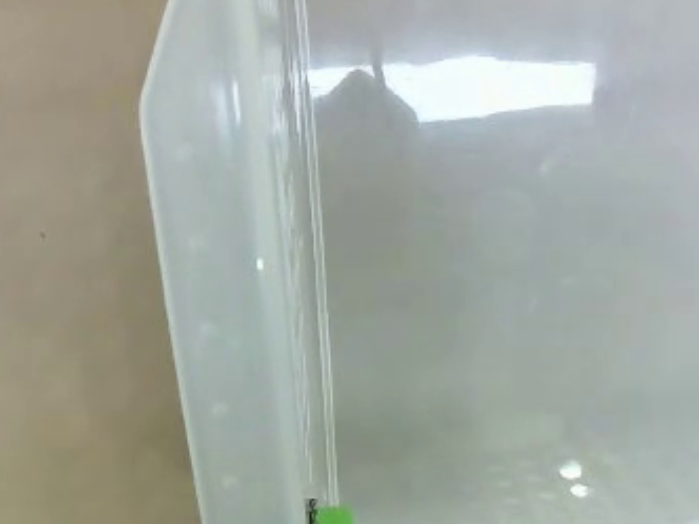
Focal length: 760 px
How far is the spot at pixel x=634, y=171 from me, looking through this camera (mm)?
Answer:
179
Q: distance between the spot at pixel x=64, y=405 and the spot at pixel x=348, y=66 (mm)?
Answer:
100
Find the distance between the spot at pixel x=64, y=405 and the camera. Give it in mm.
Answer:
165
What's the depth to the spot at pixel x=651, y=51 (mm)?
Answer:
172
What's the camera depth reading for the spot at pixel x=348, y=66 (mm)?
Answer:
161
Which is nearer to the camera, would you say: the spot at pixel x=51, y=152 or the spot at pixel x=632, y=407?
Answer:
spot at pixel x=51, y=152
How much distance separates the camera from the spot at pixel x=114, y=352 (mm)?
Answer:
164
